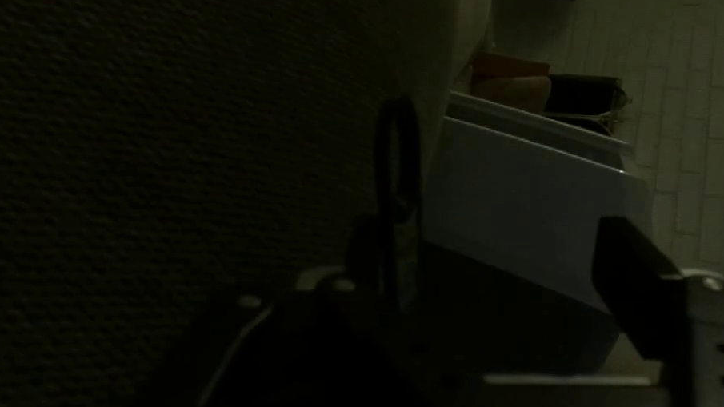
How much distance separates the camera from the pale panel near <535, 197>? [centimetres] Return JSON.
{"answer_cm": 42}
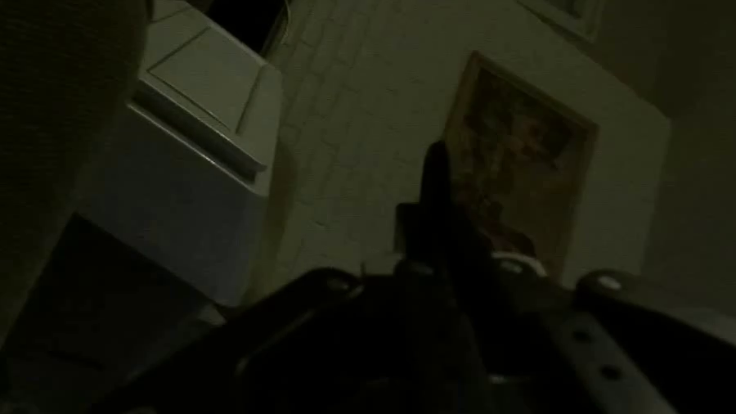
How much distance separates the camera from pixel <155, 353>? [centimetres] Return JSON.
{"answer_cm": 53}
